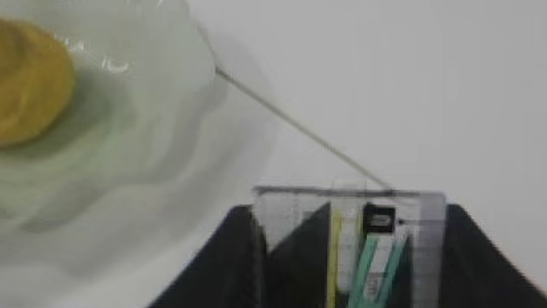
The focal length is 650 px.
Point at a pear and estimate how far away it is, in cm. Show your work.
Position in the image: (0, 76)
Edge pixels: (7, 19), (11, 147)
Apparent span = √((11 - 7)² + (147 - 19)²) = 128 px
Real span ≈ 7.4 cm
Depth = focal length × real span / apparent span = 650 × 7.4 / 128 = 37.6 cm
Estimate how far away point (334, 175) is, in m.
0.41
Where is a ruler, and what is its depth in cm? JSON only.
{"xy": [348, 299], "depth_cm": 10.8}
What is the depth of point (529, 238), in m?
0.40
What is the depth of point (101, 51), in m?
0.46
